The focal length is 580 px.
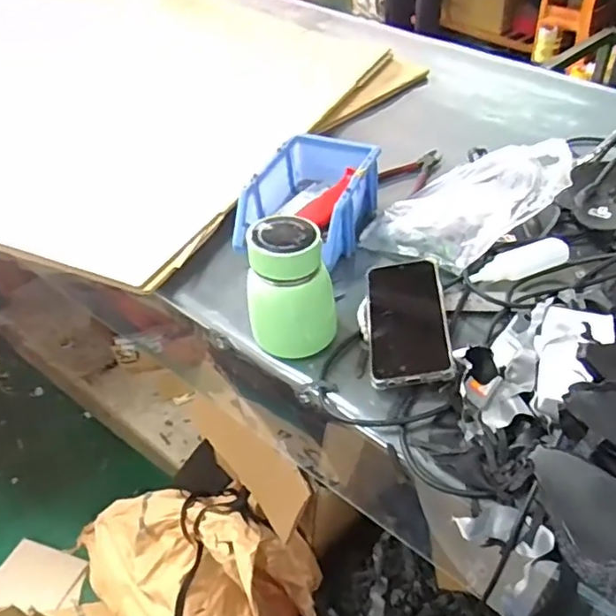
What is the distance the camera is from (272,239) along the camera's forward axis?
0.514 meters

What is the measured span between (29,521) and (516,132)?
139.2cm

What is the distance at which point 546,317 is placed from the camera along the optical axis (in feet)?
1.775

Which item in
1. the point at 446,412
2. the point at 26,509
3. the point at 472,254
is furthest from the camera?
the point at 26,509

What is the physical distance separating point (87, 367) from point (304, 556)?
87.4cm

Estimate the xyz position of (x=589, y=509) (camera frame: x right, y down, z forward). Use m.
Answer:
(0.210, 0.150, 0.401)

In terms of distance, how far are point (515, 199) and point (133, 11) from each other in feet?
4.290

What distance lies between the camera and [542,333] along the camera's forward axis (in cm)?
53.3

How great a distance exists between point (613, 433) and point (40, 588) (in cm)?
127.9

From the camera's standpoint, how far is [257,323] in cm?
56.4

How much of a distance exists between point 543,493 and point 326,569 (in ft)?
2.404

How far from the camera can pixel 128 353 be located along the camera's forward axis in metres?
1.509

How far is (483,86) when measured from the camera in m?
1.059

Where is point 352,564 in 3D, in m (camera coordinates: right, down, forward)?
(0.081, 0.467, 1.018)

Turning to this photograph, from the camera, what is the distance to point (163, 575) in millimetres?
1056

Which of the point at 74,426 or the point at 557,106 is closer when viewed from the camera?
the point at 557,106

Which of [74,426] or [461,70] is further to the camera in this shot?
[74,426]

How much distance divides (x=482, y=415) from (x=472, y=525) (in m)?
0.104

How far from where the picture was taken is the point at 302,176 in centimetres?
78.4

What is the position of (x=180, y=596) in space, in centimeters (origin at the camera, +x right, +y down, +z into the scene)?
(-22.4, 51.5, 102.1)

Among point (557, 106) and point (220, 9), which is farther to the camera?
point (220, 9)

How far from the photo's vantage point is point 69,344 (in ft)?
5.470

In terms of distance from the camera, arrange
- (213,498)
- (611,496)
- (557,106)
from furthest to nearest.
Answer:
(213,498) > (557,106) > (611,496)
